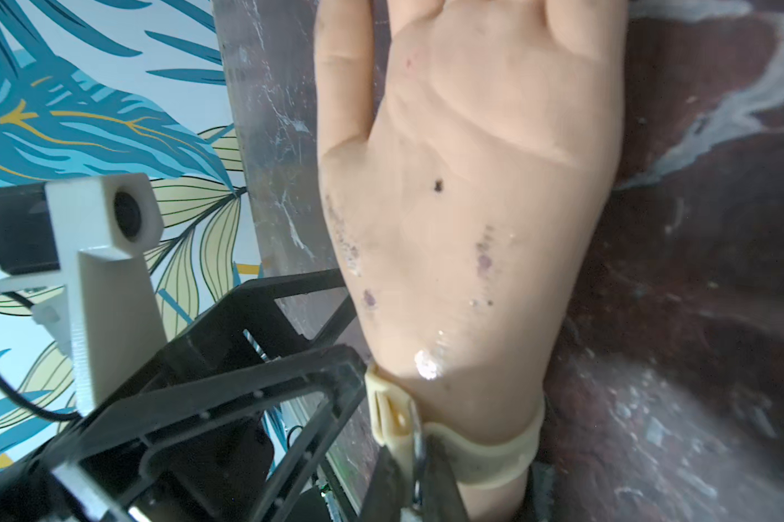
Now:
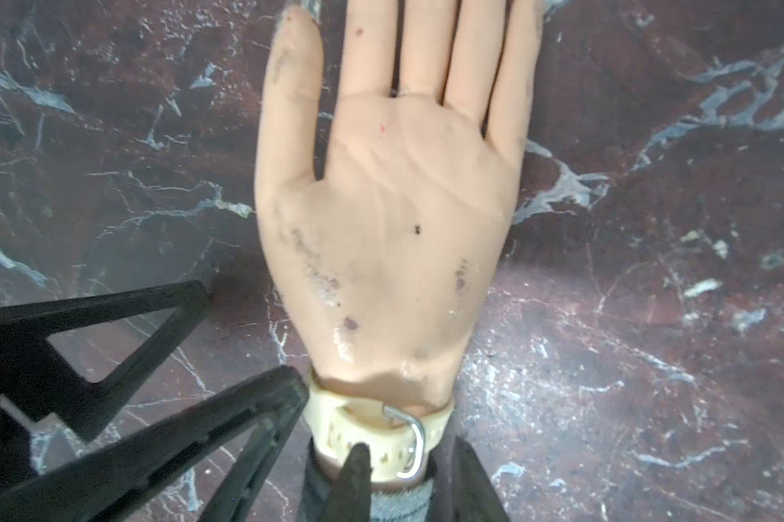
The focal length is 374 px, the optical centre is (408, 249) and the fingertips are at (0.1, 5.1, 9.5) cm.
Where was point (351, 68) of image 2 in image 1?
[391, 3]
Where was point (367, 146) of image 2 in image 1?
[394, 90]
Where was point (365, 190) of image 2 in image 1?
[388, 143]
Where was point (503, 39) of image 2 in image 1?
out of view
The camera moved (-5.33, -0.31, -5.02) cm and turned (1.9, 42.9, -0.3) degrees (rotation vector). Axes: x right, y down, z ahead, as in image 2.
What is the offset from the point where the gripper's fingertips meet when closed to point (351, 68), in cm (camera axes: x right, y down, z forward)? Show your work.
In image 1: (391, 3)
Lens distortion: small
With the camera's turn undone = (391, 3) rotated by (-1.9, -42.9, 0.3) degrees = (36, -77)
Parallax in x = 36 - 351 = -315 px
Pixels from centre = 36 - 408 = -372 px
Depth = (focal length · move right - pixels from centre · move ahead) / parallax = (374 · (-5.33) - (-372) · (-5.02)) / (-315) = (-1993.42 - 1867.44) / (-315) = -3860.86 / (-315) = 12.3 cm
Right of the camera ≈ -1.9 cm
Down from the camera ≈ -5.5 cm
Offset = (right, down, depth) - fingertips = (-1.9, -5.5, 12.3) - (0.1, 5.1, 9.5) = (-2.0, -10.6, 2.8) cm
Between the fingers? no
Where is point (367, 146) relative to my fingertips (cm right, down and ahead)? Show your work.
In image 1: (394, 90)
Lens distortion: small
With the camera's turn undone = (394, 90) rotated by (-1.9, -42.9, 0.3) degrees = (39, 43)
Parallax in x = 39 - 367 = -328 px
Pixels from centre = 39 - 408 = -369 px
Depth = (focal length · move right - pixels from centre · move ahead) / parallax = (374 · (-5.33) - (-369) · (-5.02)) / (-328) = (-1993.42 - 1852.38) / (-328) = -3845.8 / (-328) = 11.7 cm
Right of the camera ≈ -1.3 cm
Down from the camera ≈ -3.0 cm
Offset = (right, down, depth) - fingertips = (-1.3, -3.0, 11.7) - (0.1, 5.1, 9.5) = (-1.4, -8.1, 2.2) cm
Between the fingers? no
